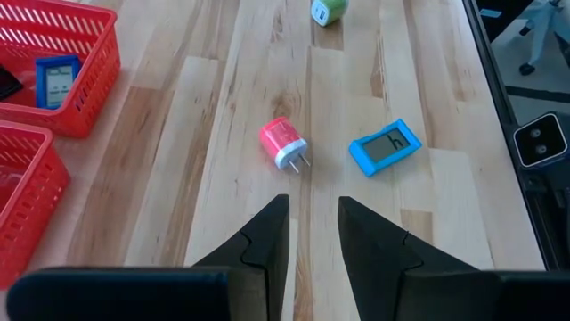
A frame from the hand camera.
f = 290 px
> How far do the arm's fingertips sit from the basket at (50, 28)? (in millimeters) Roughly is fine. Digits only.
315
